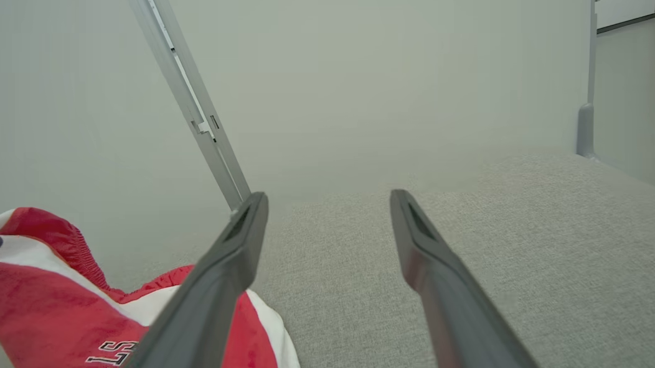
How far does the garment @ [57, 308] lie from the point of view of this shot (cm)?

22.8cm

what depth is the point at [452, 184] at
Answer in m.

0.414m

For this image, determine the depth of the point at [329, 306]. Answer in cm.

28.1cm

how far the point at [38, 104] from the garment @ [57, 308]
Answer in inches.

28.6in

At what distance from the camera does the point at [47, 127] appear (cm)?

71.1cm

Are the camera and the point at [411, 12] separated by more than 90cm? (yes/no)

no

